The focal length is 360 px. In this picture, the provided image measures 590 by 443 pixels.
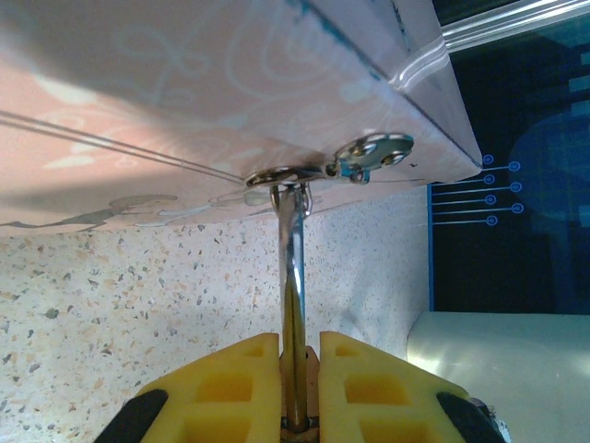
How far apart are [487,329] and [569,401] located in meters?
0.097

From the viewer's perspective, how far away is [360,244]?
1.111 feet

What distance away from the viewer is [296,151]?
0.205 feet

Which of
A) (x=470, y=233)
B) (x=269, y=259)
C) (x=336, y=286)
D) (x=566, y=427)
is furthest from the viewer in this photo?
(x=470, y=233)

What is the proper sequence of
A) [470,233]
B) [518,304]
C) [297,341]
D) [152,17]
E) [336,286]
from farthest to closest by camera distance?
[470,233] → [518,304] → [336,286] → [297,341] → [152,17]

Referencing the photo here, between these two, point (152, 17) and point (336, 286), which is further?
point (336, 286)

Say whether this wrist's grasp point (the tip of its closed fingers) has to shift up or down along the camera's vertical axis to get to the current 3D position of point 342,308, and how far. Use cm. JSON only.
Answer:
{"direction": "down", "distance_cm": 3.8}

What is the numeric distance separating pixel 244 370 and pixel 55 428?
8.7 centimetres

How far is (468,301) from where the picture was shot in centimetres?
60.2

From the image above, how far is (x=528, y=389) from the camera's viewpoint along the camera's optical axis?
0.369 m

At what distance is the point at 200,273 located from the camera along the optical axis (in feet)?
0.555

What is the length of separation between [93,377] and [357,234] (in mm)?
249

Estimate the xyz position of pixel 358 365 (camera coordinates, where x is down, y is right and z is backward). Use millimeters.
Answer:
(29, 13, -72)

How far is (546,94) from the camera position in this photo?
60.5 centimetres

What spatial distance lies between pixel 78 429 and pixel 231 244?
0.099 metres

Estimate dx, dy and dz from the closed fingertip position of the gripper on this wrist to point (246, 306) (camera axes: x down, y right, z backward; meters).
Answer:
(0.012, -0.028, -0.102)

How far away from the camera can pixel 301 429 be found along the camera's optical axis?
0.221 ft

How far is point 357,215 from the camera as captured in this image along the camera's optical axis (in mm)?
337

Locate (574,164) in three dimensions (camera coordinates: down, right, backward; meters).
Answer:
(-0.089, 0.443, -0.562)

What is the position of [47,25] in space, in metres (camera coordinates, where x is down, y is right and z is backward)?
(-0.017, -0.022, -0.031)

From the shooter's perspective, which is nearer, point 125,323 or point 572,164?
point 125,323

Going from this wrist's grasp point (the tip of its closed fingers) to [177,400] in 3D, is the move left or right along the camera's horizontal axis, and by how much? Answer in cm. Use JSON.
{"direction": "left", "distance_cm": 2.1}

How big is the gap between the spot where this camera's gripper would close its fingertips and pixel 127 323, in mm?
78

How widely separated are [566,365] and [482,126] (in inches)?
17.31

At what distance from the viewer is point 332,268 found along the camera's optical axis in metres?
0.286

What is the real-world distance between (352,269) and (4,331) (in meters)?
0.256

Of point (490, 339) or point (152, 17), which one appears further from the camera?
point (490, 339)
